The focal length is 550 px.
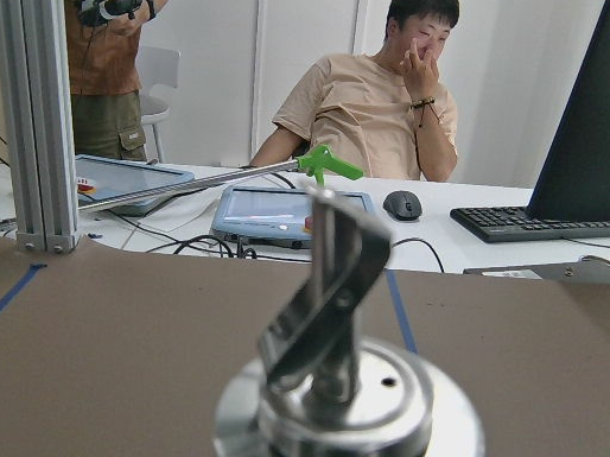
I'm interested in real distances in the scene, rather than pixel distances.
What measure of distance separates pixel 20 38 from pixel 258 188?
62.8 cm

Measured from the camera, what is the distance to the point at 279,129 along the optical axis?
5.946 ft

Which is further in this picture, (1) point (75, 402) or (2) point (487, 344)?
(2) point (487, 344)

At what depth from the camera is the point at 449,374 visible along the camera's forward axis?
49.3 cm

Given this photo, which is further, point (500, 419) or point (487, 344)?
point (487, 344)

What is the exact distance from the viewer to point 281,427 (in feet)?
0.58

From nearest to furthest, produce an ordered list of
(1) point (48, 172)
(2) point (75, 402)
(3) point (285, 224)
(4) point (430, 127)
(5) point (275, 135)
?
1. (2) point (75, 402)
2. (1) point (48, 172)
3. (3) point (285, 224)
4. (4) point (430, 127)
5. (5) point (275, 135)

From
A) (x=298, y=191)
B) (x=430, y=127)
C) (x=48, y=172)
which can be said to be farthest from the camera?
(x=430, y=127)

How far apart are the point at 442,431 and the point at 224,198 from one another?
89.3cm

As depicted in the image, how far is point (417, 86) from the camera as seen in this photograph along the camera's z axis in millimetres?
1637

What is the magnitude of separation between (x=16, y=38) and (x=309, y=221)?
521 millimetres

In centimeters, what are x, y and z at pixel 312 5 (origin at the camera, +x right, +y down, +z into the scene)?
(3.3, -95.4, 234.6)

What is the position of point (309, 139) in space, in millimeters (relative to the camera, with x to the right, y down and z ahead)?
(13, -290, 1788)

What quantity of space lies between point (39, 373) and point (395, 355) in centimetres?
35.2

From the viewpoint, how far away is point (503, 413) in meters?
0.45

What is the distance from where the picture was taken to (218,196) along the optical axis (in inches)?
44.33

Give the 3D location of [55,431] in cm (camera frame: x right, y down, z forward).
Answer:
(-17.9, 14.6, 38.9)

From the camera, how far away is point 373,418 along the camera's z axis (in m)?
0.18

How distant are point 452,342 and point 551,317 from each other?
0.14 m

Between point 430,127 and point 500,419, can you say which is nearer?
point 500,419

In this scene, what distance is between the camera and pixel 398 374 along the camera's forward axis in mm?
196

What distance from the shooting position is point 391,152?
65.39 inches

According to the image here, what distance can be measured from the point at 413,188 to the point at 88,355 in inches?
37.71
